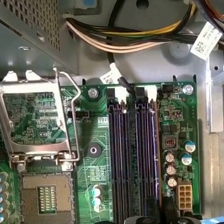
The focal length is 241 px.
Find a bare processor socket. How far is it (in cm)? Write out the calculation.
Pixel: (46, 199)
Edges: (21, 201), (73, 199)
Size in the image = √((73 - 21)² + (201 - 199)²) = 52 px
Actual size ≈ 3.9 cm
Distance = focal length · actual size / size in the image = 241 · 3.9 / 52 = 18.1 cm
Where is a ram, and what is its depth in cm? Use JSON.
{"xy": [155, 163], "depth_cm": 17.4}
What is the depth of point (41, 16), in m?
0.123
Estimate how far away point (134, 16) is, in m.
0.189
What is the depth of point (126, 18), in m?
0.189
